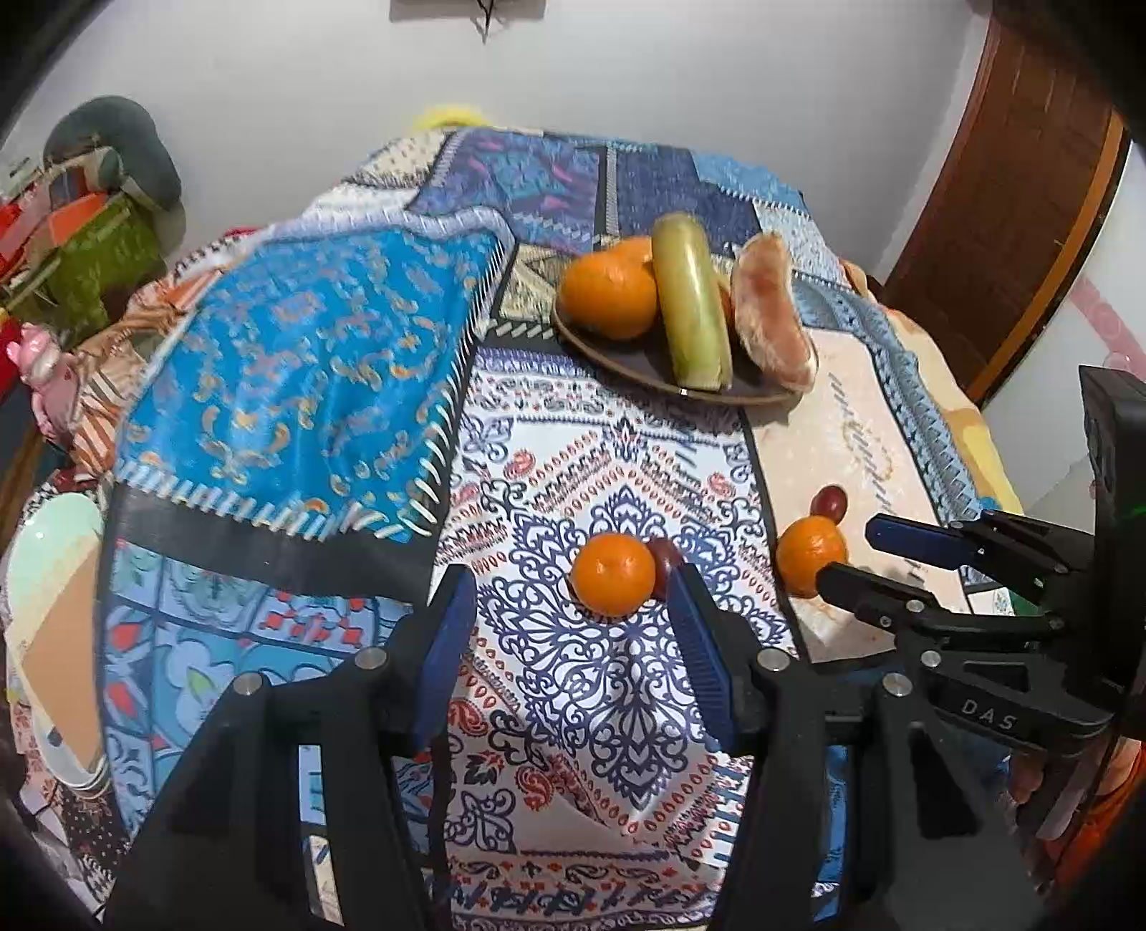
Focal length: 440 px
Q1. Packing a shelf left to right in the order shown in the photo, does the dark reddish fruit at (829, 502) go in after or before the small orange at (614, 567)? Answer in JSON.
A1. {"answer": "after"}

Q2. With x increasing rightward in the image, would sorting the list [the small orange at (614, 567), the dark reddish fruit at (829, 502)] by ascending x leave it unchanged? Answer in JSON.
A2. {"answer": "yes"}

